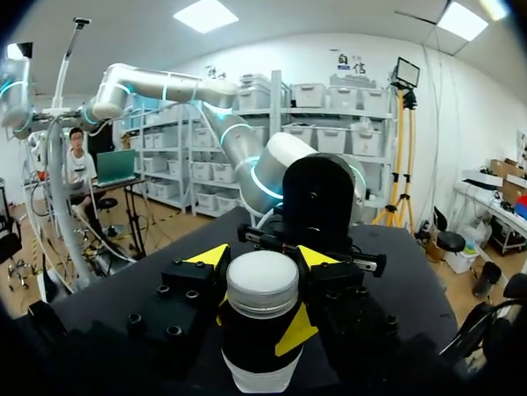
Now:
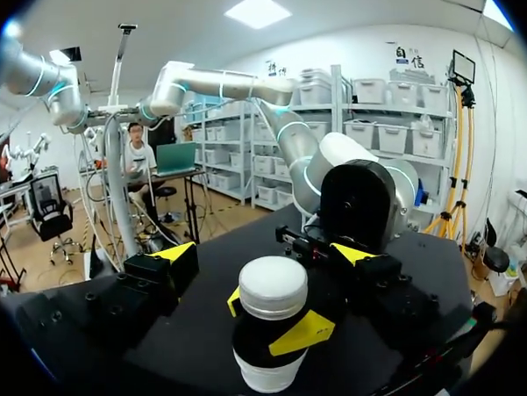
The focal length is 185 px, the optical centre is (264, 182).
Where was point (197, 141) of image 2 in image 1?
[136, 149]
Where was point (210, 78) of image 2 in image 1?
[154, 80]
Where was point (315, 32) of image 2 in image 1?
[260, 37]
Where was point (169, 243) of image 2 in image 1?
[117, 258]
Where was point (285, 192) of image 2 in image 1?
[225, 198]
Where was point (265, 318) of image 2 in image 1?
[261, 317]
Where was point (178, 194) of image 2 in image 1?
[119, 205]
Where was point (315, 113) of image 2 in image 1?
[252, 118]
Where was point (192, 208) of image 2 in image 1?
[135, 219]
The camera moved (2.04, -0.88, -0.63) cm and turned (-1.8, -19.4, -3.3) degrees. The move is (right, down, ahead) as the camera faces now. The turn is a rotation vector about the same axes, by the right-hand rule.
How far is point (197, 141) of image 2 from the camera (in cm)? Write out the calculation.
Match in image 1: (136, 149)
Lens distortion: too large to triangulate
Depth by eye ~ 345.7 cm
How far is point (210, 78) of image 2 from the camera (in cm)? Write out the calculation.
Match in image 1: (154, 80)
Lens distortion: too large to triangulate
Depth by eye ~ 53.6 cm
